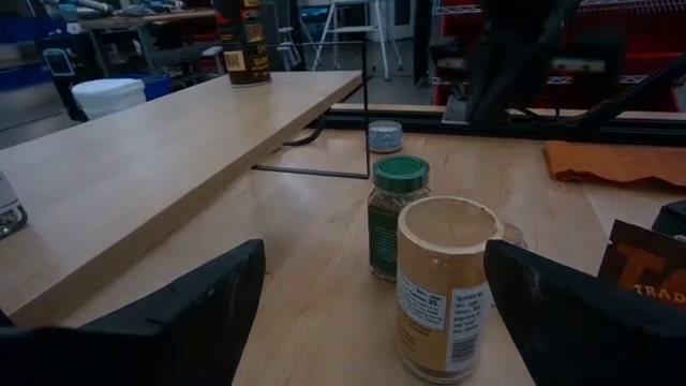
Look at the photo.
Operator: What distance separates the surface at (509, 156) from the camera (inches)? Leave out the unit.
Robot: 21
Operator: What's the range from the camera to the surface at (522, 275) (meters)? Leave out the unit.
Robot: 0.09
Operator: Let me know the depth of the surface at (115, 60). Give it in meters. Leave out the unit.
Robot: 3.34
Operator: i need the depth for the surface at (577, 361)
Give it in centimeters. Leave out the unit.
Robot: 7
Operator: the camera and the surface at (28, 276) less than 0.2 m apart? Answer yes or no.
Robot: Yes
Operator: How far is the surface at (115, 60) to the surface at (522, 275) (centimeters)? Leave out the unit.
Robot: 419
